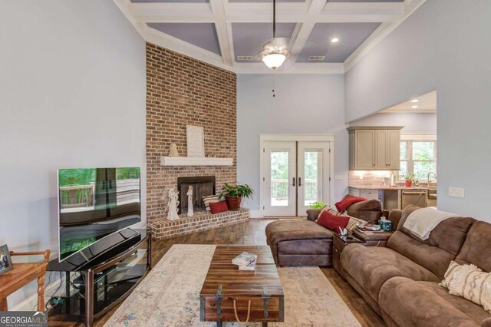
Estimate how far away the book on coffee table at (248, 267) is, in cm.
227.5
